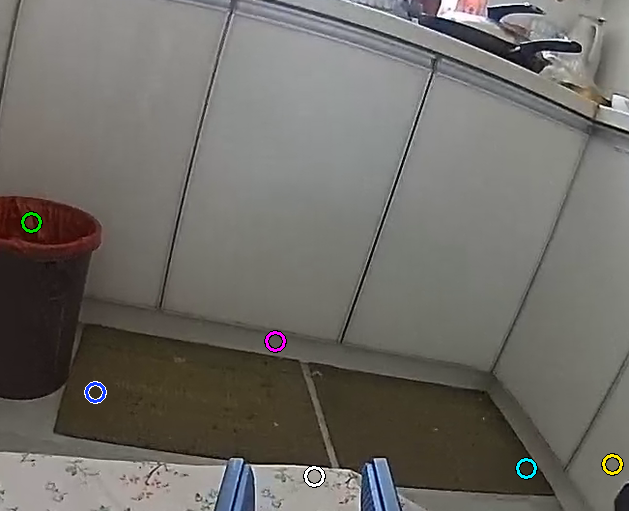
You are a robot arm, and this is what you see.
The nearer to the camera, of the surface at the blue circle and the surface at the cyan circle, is the surface at the blue circle.
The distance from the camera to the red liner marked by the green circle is 1014 millimetres.
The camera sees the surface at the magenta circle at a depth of 1301 millimetres.
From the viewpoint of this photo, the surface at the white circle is 567 millimetres away.
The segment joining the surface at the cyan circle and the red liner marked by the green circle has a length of 1128 millimetres.
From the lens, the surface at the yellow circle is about 941 millimetres away.
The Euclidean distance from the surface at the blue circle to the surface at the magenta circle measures 428 millimetres.
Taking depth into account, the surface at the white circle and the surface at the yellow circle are 677 millimetres apart.
